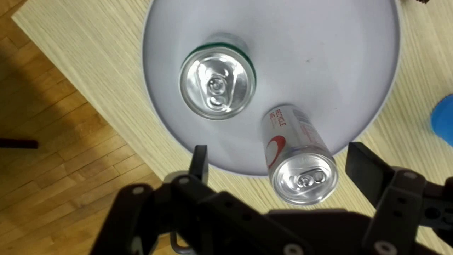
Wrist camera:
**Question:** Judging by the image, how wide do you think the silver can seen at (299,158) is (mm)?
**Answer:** 52 mm

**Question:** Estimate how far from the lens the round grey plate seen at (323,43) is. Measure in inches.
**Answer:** 10.6 in

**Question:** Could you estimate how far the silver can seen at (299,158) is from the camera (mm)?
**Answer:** 206 mm

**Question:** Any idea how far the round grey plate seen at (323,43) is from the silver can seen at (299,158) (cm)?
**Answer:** 13.7 cm

